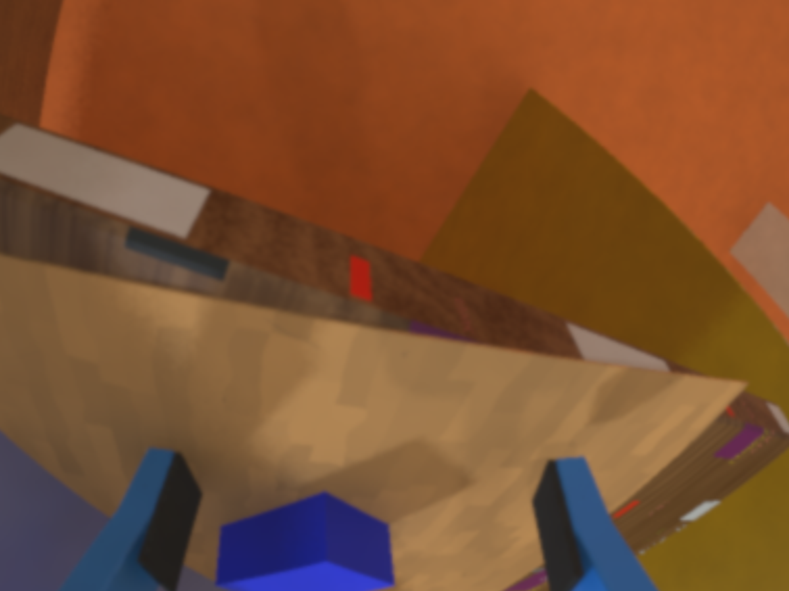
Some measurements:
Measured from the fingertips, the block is 1.3 inches away.
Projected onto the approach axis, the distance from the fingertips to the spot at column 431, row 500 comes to 0.5 inches.
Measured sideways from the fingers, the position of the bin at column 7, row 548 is 4.6 inches to the left.
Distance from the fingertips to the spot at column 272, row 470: 1.1 inches.
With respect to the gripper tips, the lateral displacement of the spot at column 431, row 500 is 0.8 inches to the right.
